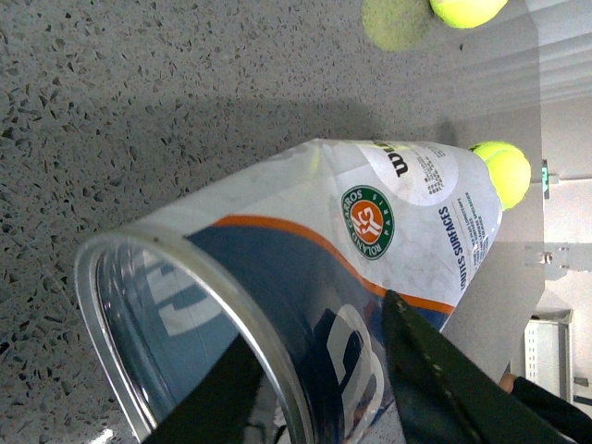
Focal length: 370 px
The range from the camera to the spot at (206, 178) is 133 millimeters.
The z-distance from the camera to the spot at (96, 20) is 104 millimeters.
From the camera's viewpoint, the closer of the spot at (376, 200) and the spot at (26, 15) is the spot at (26, 15).
